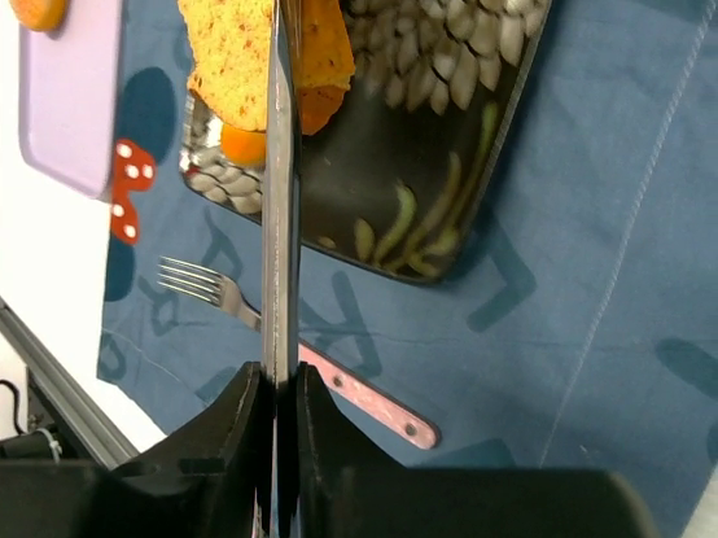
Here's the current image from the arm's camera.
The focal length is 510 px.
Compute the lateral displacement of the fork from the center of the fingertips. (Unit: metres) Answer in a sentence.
It comes to 0.07 m left.

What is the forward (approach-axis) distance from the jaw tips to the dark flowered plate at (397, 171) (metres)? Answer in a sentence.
It's 0.11 m.

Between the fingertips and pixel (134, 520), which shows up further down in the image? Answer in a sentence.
Pixel (134, 520) is further down in the image.

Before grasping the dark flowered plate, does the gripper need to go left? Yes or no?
no

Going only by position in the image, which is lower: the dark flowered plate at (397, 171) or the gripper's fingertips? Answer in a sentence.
In the image, the gripper's fingertips appear lower than the dark flowered plate at (397, 171).

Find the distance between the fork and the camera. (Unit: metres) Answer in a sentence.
It's roughly 0.36 m from the lens.

